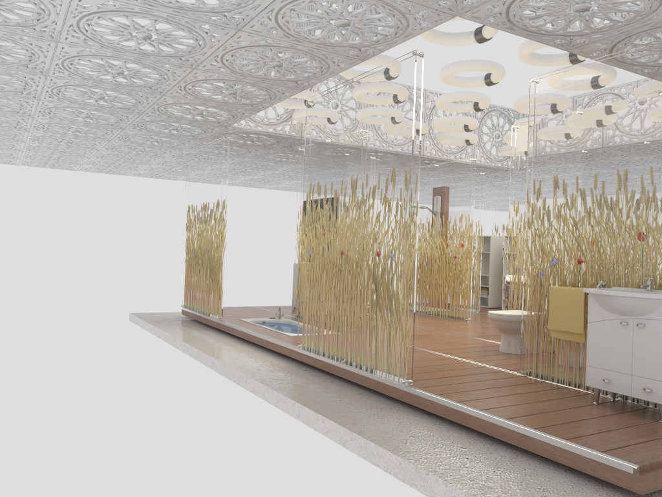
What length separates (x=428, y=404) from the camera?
420cm

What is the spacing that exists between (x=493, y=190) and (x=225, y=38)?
841 centimetres

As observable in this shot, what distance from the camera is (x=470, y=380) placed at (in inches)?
186

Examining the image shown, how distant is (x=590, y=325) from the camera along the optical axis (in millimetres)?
4108

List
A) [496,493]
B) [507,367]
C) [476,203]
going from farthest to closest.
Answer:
[476,203] > [507,367] > [496,493]

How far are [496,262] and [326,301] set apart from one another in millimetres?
7066

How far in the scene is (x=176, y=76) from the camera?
597cm

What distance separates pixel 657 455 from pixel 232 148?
27.7 ft

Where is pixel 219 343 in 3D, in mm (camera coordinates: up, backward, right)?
(-1183, -7161, -1393)

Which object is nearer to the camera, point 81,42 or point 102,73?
point 81,42

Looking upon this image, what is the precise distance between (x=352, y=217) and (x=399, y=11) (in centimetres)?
176

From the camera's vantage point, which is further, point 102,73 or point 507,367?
point 102,73

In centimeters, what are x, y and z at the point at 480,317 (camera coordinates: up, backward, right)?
(-118, -982, 255)

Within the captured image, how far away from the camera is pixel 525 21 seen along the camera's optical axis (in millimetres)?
4292

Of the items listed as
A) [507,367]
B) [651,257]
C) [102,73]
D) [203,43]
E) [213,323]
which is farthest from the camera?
[213,323]

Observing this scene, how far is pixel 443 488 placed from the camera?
3018mm

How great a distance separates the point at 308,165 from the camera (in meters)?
5.91

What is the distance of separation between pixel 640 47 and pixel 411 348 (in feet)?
9.14

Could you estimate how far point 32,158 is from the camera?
1228 centimetres

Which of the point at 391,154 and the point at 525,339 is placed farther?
the point at 525,339

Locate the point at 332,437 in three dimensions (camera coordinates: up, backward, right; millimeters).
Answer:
(-1322, -4007, 11)

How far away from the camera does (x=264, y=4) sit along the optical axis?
4.15 m

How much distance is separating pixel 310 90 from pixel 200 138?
1.95 meters
